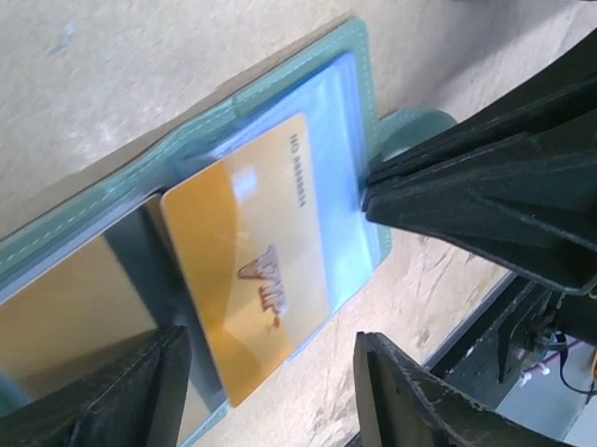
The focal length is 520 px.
Report the distance the gold card at (242, 209) lies ahead of the fingertips along the gripper's heading. Roughly is fine.
=> Around 30 millimeters.
How far apart sideways are the gripper tips and the gold card at (242, 209), and in what direction? Roughly is fine.
=> 9 millimeters left.
